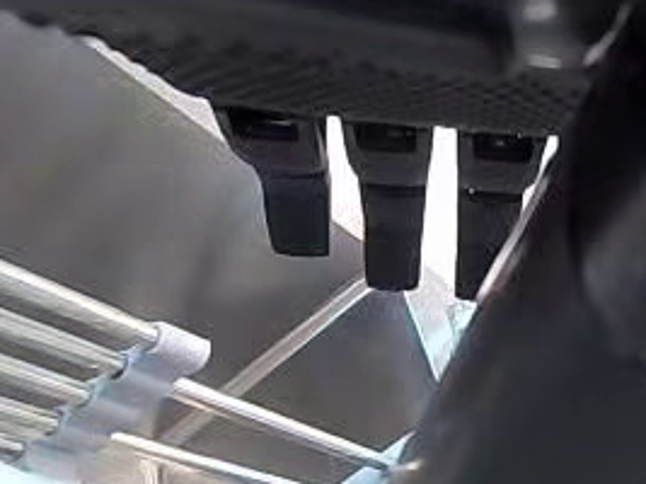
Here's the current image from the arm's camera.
How far does the camera sit from the surface at <247, 73>?
Approximately 7.9 centimetres.
How far away from the viewer does the surface at <388, 243> sit?
Approximately 16.9 centimetres.
The surface at <42, 105> and the surface at <427, 88>: which is further from the camera?
The surface at <42, 105>.
What distance separates the surface at <231, 39> from the camera?
Approximately 6.5 centimetres.
Next, the distance between the surface at <427, 88> and the surface at <42, 105>.
Approximately 29.9 centimetres.
How far from the surface at <231, 39> is the surface at <107, 231>?
Approximately 31.4 centimetres.
Identify the one closer to the camera: the surface at <533, 340> or the surface at <107, 231>.
The surface at <533, 340>.
